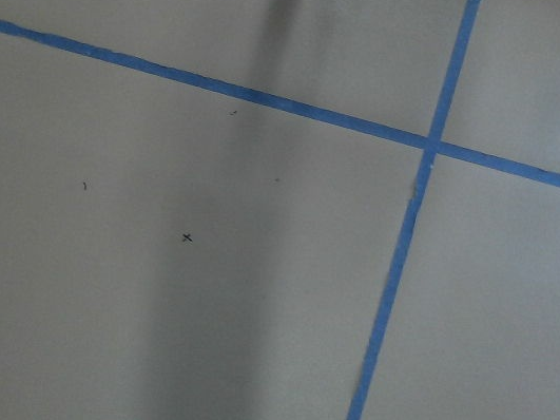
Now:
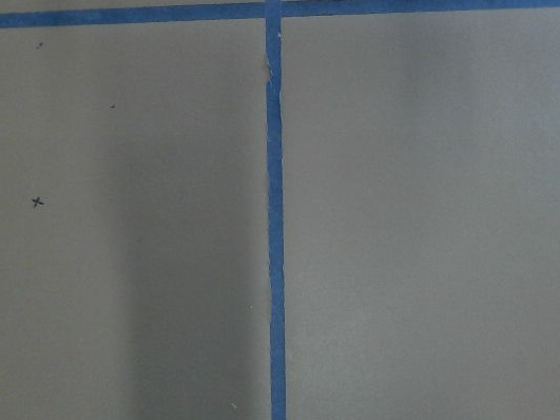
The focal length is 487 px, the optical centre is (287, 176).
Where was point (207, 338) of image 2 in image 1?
[295, 397]
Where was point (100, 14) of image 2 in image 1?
[292, 104]
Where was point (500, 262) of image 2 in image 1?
[557, 403]
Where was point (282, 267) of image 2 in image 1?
[377, 355]
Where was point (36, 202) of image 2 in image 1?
[186, 237]
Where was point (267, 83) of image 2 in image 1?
[410, 201]
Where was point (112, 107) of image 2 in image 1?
[277, 180]
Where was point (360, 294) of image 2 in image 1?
[436, 397]
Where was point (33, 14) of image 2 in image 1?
[237, 86]
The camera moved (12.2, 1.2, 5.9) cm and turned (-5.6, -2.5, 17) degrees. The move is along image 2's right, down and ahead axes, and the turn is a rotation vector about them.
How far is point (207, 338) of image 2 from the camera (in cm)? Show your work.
In image 1: (295, 397)
Lens distortion: small
Without the rotation = (295, 397) rotated by (5.6, 2.5, -17) degrees = (371, 329)
Disparity in x = 371 - 207 = 164 px
Pixels from centre = 371 - 287 = 84 px
Depth = (focal length · move right - pixels from centre · move ahead) / disparity = (487 · 12.2 - 84 · 5.9) / 164 = (5941.4 - 495.6) / 164 = 5445.8 / 164 = 33.2 cm
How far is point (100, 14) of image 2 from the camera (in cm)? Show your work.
In image 1: (292, 104)
Lens distortion: small
Without the rotation = (292, 104) rotated by (5.6, 2.5, -17) degrees = (284, 54)
Disparity in x = 284 - 100 = 184 px
Pixels from centre = 284 - 287 = -3 px
Depth = (focal length · move right - pixels from centre · move ahead) / disparity = (487 · 12.2 - (-3) · 5.9) / 184 = (5941.4 - (-17.7)) / 184 = 5959.1 / 184 = 32.4 cm
